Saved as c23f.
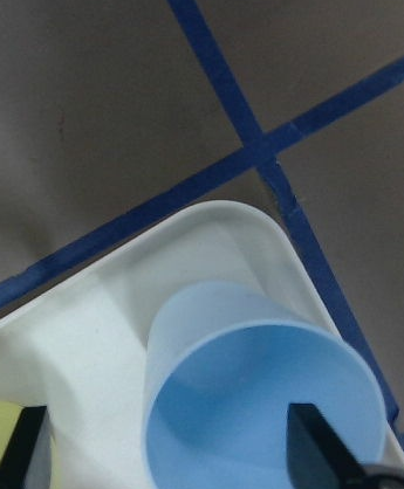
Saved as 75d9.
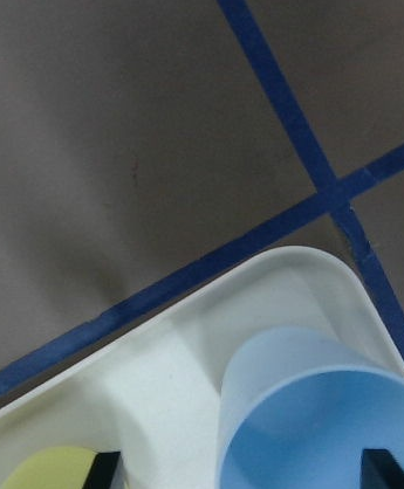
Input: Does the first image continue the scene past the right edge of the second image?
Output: yes
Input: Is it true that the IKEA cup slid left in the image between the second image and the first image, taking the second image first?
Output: yes
